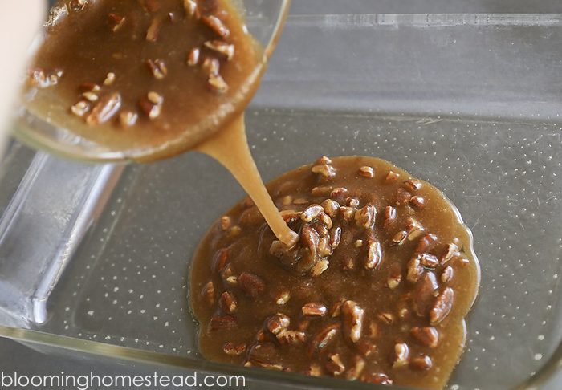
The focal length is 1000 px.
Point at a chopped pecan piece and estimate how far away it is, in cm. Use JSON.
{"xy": [425, 294], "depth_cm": 46.3}
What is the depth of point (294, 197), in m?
0.52
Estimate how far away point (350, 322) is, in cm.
45.6
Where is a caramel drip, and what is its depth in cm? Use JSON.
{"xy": [246, 173], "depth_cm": 46.3}
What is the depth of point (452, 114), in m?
0.55
